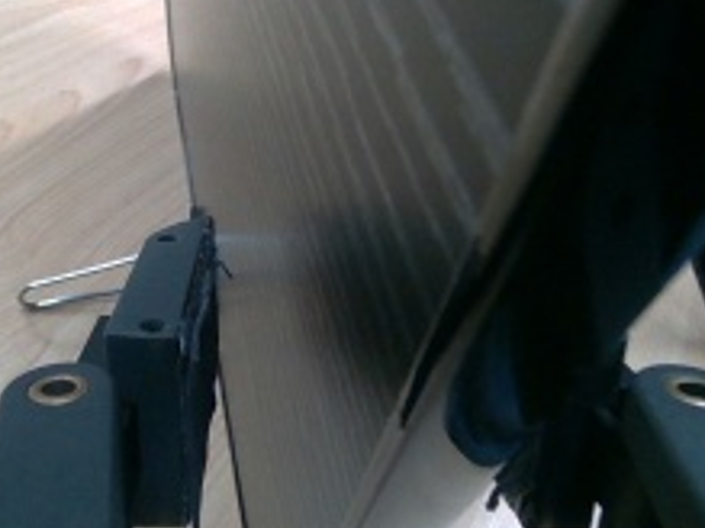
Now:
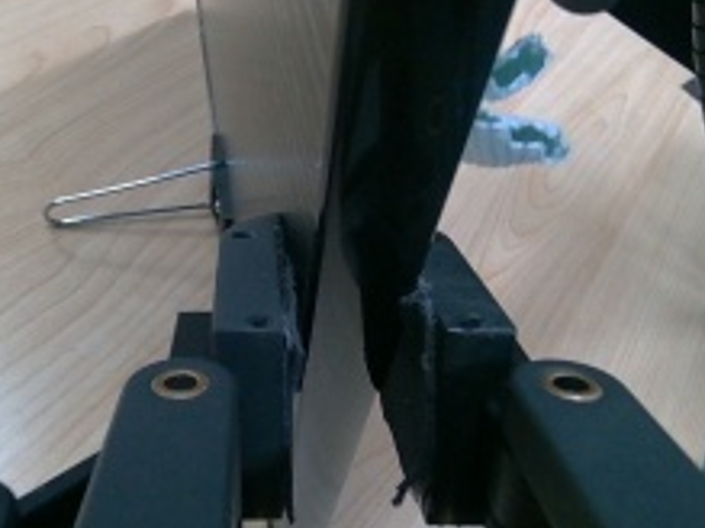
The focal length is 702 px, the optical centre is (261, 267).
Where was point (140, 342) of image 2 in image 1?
hidden
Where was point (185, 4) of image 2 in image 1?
[156, 64]
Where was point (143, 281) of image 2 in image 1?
hidden
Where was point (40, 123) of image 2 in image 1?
[10, 198]
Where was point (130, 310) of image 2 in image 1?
hidden
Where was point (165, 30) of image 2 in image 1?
[136, 92]
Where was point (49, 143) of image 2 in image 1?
[21, 219]
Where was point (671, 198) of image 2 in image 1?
hidden
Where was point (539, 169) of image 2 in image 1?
hidden
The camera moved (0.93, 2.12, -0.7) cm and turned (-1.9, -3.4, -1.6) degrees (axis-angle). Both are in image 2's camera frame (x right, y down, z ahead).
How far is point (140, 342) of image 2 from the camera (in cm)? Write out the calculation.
Same point in image 1: hidden, so can't triangulate
Depth ≈ 26.0 cm
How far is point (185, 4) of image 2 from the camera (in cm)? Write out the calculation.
Same point in image 1: (156, 64)
Lens distortion: small
With the camera's turn undone = (156, 64) rotated by (1.9, 3.4, 1.6) degrees = (203, 38)
Shift in y = 38 - 4 = 34 px
Pixels from centre = 38 - 267 = -229 px
Depth = (focal length * move down - pixels from centre * move ahead) / shift = (702 * 2.12 - (-229) * (-0.7)) / 34 = (1488.24 - 160.3) / 34 = 1327.94 / 34 = 39.1 cm
